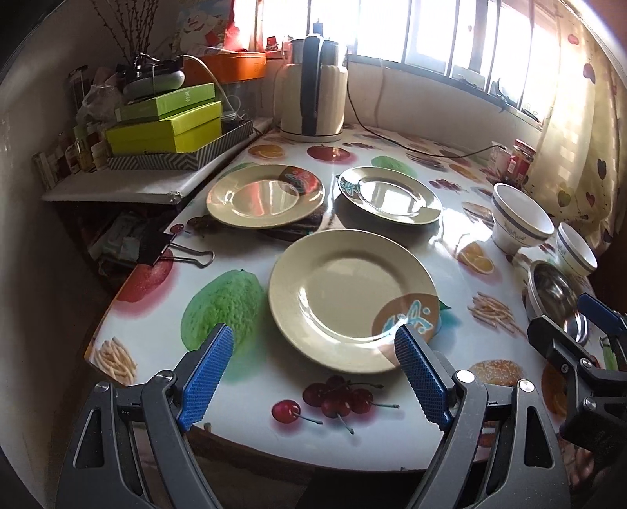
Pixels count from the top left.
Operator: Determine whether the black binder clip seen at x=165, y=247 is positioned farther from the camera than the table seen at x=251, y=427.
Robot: Yes.
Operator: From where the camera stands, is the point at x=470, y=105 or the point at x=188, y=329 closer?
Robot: the point at x=188, y=329
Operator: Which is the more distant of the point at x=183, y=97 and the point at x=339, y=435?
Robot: The more distant is the point at x=183, y=97.
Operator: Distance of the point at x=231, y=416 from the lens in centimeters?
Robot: I'd estimate 13.4cm.
